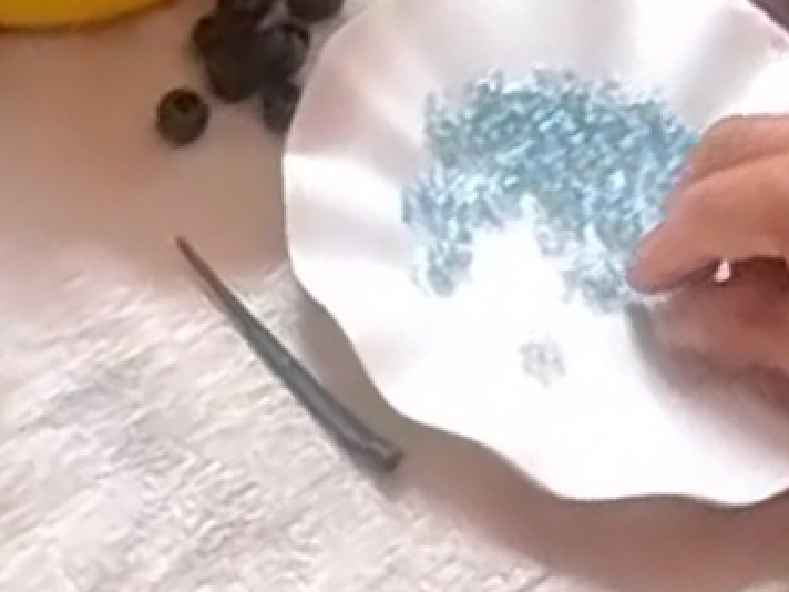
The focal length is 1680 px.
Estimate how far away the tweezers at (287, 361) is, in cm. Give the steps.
Edge pixels: (176, 247), (396, 466)
Physical size across the view ≈ 8.6 cm
Size in the image = √((396 - 176)² + (466 - 247)²) = 310 px
Distance = focal length · physical size / size in the image = 1680 · 8.6 / 310 = 46.6 cm
